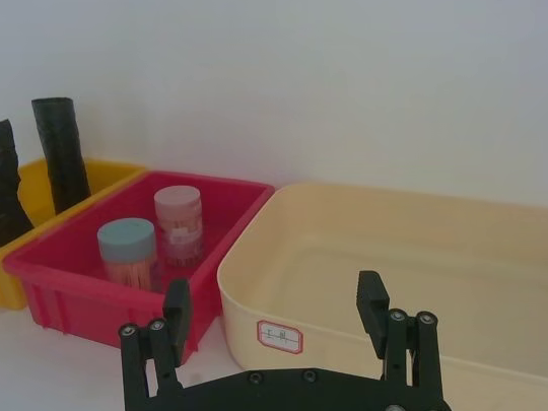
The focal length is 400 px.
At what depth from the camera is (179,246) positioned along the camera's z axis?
1.394 feet

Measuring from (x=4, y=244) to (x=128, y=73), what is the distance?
245 mm

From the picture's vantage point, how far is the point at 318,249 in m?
0.47

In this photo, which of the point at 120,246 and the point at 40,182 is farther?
the point at 40,182

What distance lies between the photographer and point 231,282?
336 mm

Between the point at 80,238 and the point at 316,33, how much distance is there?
32.1 centimetres

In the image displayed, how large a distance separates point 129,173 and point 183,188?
0.14m

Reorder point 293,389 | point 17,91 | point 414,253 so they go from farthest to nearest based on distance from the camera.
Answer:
1. point 17,91
2. point 414,253
3. point 293,389

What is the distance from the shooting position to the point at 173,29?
45.0 cm

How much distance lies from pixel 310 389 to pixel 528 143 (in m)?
0.38

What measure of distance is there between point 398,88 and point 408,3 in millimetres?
78

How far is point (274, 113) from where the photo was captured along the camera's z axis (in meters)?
0.46

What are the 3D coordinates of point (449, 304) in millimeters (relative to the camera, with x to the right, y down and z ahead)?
(169, 96, 390)

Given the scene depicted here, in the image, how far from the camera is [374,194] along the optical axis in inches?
17.73

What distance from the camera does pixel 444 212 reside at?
434 millimetres

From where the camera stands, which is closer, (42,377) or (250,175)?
(42,377)

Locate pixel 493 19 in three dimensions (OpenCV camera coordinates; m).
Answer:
(0.194, -0.164, 0.355)

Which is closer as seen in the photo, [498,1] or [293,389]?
[293,389]

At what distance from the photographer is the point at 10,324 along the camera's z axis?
1.167ft

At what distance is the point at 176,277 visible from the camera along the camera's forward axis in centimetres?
42.2

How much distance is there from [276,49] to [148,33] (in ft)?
0.52

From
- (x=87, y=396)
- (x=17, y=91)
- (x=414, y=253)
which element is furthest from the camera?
(x=17, y=91)

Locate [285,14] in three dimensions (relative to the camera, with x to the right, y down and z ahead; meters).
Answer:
(0.012, -0.196, 0.406)
